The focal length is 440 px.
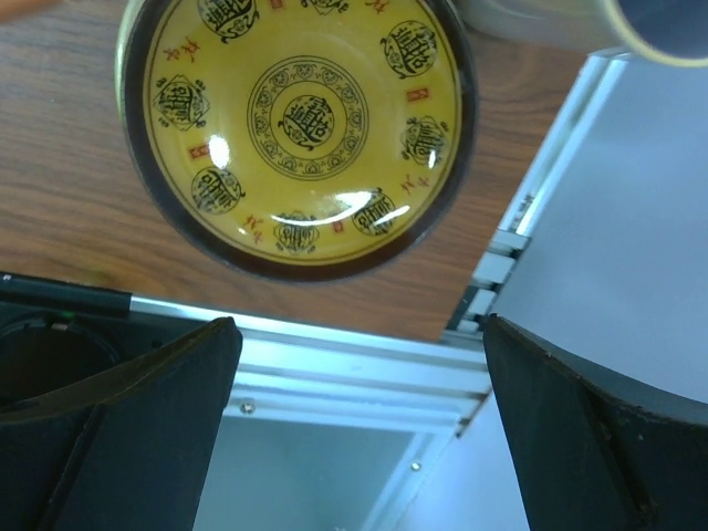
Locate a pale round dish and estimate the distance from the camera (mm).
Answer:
(541, 23), 143 mm

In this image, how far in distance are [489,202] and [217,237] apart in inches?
6.27

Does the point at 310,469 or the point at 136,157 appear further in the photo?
the point at 310,469

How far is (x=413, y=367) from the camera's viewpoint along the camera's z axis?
1.063 feet

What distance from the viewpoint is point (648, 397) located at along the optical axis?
77 millimetres

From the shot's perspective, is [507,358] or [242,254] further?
[242,254]

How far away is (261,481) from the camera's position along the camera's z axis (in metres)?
0.36

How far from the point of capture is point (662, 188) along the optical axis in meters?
0.24

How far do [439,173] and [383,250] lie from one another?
0.156 feet

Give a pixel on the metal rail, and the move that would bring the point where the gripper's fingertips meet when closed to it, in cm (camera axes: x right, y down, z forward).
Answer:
(333, 371), offset (-2.0, 5.3, 16.2)

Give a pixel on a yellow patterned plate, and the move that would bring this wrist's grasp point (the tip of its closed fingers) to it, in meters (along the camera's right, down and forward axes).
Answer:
[300, 117], offset (-0.027, -0.087, 0.046)

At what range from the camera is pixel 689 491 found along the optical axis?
0.06 m

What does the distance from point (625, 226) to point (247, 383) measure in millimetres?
263

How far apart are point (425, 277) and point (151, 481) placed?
0.712 ft

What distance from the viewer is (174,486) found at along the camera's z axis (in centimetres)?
10.0

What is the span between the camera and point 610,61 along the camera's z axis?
10.05 inches

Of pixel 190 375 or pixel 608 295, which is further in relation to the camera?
pixel 608 295

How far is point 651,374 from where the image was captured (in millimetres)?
232

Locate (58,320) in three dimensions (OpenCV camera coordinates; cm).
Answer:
(-16.6, 2.6, 23.5)

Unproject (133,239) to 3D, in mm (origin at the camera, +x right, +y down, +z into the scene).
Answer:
(-124, -18, 234)
